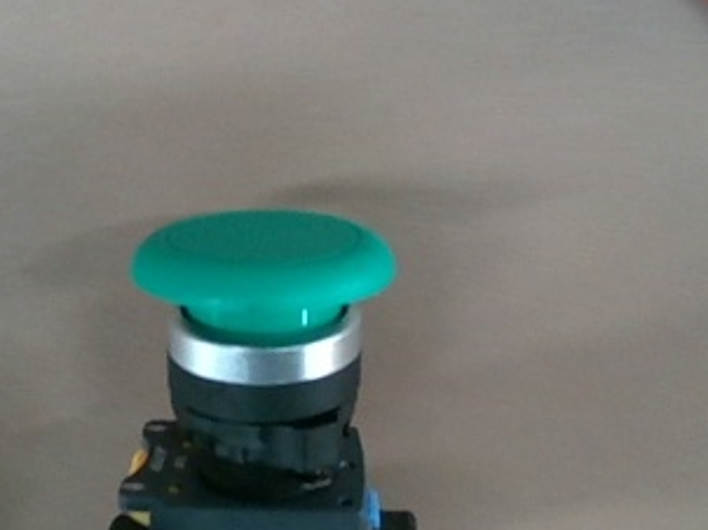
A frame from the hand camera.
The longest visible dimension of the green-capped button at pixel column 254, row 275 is 3.8 cm.
